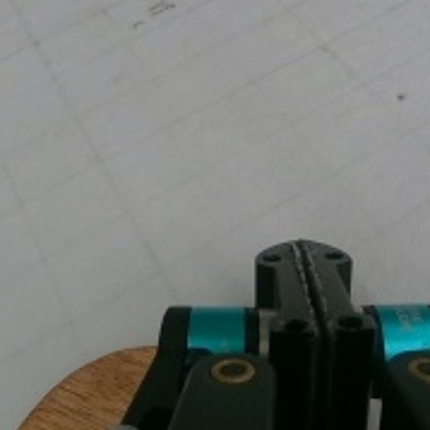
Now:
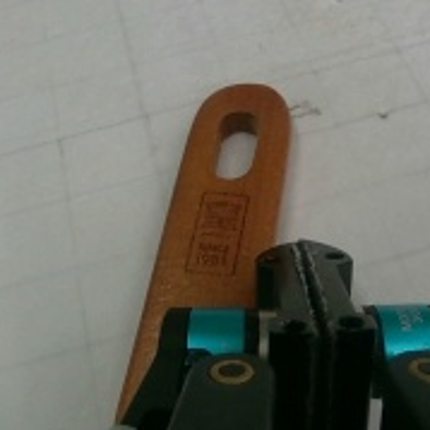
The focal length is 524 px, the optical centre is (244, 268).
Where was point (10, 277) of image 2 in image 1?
out of view
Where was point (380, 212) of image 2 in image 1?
[231, 55]
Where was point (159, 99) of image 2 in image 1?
[44, 27]
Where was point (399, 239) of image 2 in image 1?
[249, 67]
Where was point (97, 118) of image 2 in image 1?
out of view
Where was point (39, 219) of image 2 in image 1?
out of view
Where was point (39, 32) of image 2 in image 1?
out of view
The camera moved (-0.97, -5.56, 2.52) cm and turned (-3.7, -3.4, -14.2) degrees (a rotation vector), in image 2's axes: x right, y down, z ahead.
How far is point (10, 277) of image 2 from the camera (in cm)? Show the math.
Match in image 1: out of view, so can't triangulate
Depth ~ 12.1 cm
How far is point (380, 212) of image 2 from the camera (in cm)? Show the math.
Match in image 1: (231, 55)
Lens distortion: small
Corrected for the turn = (231, 55) rotated by (3.7, 3.4, 14.2) degrees = (321, 21)
Parallax in y = 21 - 212 = -191 px
Pixels from centre = 21 - 268 = -247 px
Depth = (focal length * move down - pixels from centre * move ahead) / parallax = (524 * (-5.56) - (-247) * 2.52) / (-191) = (-2913.44 - (-622.44)) / (-191) = -2291 / (-191) = 12.0 cm
